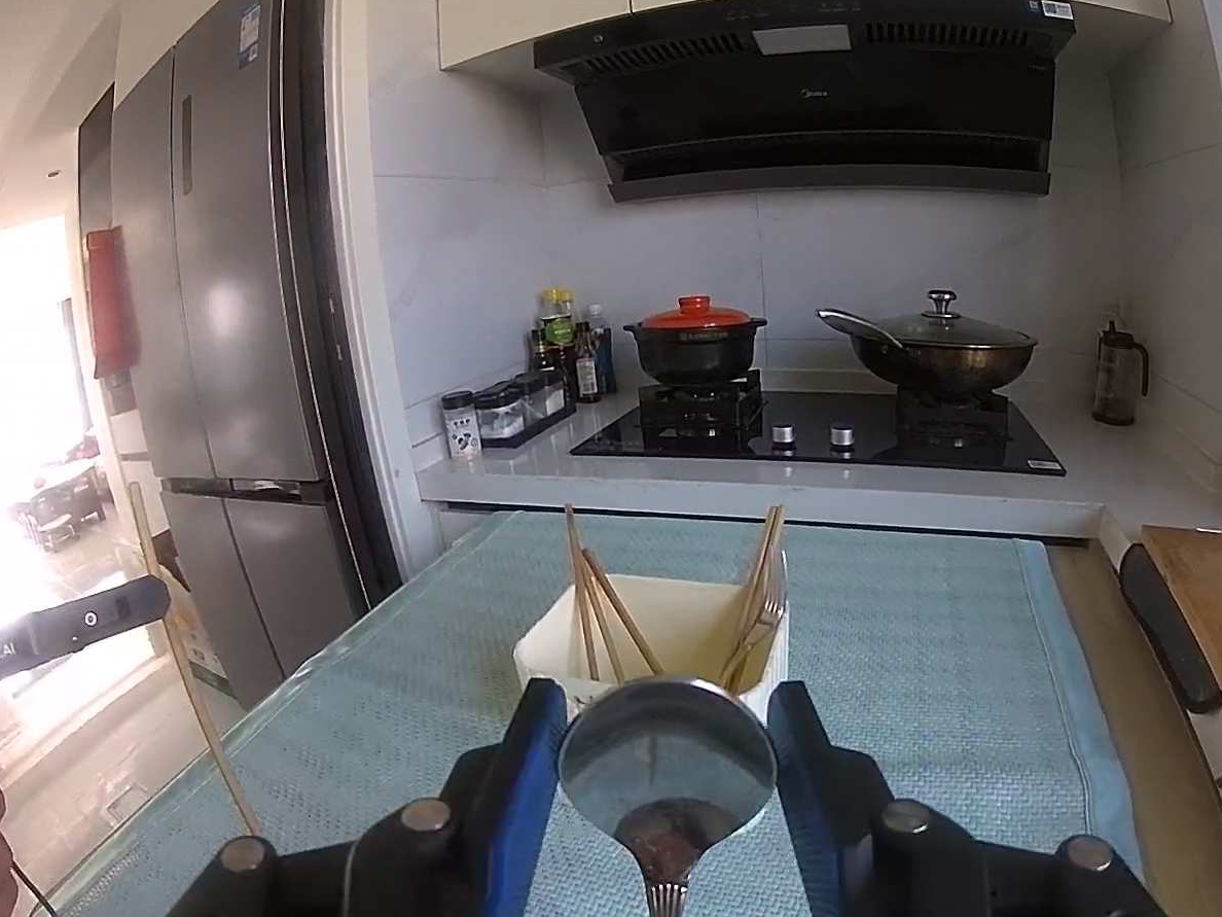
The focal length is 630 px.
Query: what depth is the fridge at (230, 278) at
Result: Maybe 36.0 in.
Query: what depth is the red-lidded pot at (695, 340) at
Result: Maybe 39.4 in.
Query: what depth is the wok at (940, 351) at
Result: Maybe 32.3 in.
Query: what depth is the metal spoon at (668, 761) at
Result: Maybe 4.4 in.
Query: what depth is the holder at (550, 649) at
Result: Maybe 16.5 in.
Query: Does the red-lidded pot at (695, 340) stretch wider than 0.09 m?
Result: Yes.
